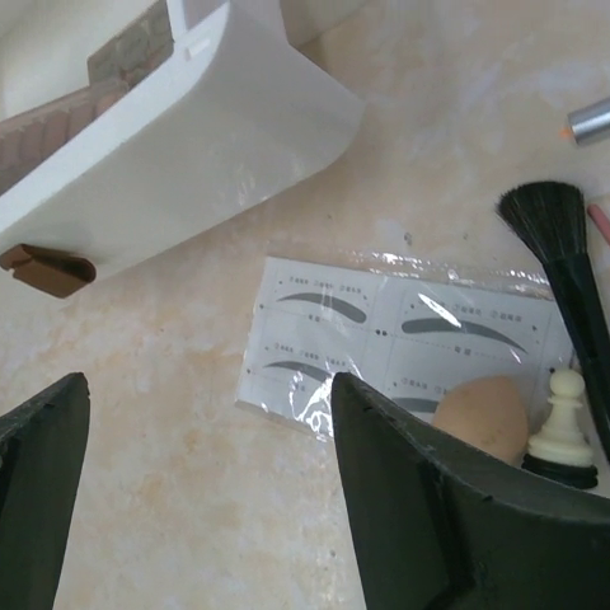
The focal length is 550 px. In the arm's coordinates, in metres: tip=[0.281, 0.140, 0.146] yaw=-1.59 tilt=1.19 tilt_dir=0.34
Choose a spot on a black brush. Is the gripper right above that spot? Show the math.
Black brush: at (540, 209)
Spot straight below the gripper: (407, 396)
Offset right in the image ≈ 0.064 m
Offset up in the image ≈ 0.070 m
Image right, in the arm's axes = (cos(yaw), sin(yaw)) = (cos(-1.59), sin(-1.59)) = (-0.019, -1.000)
Image up, in the arm's axes = (-sin(yaw), cos(yaw)) = (1.000, -0.019)
Move = offset right × image right + offset up × image up = 0.064 × (-0.019, -1.000) + 0.070 × (1.000, -0.019) = (0.069, -0.065) m
New position = tip + move = (0.281, 0.140) + (0.069, -0.065) = (0.350, 0.075) m
Distance to move = √(0.069² + (-0.065)²) = 0.095 m
Lined up (within 0.02 m)? 0.095 ≥ 0.02, so no
